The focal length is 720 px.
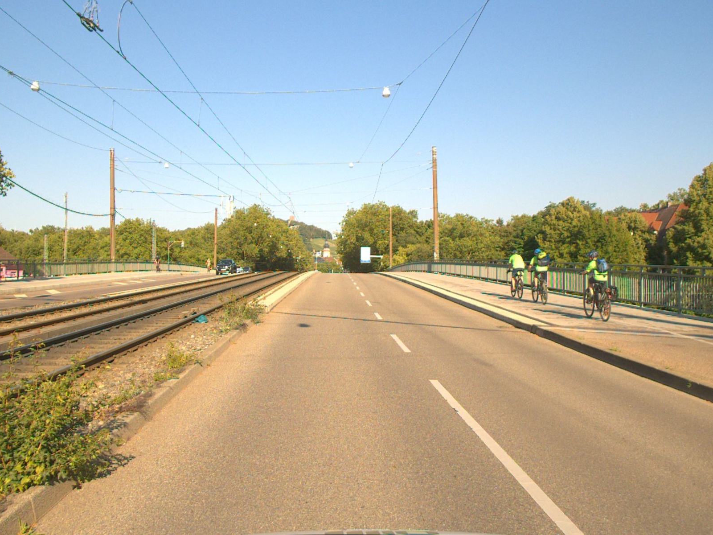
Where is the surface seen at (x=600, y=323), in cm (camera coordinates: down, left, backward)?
(119, -545, -1622)

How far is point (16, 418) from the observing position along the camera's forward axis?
15.0ft

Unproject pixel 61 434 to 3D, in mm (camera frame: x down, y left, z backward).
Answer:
(1001, 1857, -4508)

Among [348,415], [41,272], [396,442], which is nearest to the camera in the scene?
[396,442]

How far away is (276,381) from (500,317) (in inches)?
461

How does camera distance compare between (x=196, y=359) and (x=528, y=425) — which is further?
(x=196, y=359)

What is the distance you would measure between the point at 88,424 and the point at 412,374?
564 cm

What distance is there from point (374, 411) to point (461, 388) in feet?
5.80

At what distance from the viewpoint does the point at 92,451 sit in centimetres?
466

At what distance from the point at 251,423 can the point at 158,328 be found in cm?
987

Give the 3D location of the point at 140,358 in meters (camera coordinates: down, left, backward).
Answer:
(1.34, 3.35, -11.08)

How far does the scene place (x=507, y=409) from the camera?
25.9 ft

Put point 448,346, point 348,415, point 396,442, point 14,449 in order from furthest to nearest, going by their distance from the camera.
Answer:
point 448,346 → point 348,415 → point 396,442 → point 14,449

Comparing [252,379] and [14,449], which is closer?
[14,449]

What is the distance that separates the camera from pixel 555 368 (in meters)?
11.0

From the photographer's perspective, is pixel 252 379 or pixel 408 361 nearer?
pixel 252 379

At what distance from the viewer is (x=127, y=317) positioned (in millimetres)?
18638

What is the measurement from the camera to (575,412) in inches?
304

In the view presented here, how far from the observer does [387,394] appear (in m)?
8.56

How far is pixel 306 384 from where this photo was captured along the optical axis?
9.28 metres

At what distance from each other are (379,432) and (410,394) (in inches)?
77.6

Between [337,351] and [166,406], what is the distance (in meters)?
5.16

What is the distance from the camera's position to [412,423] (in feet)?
23.0
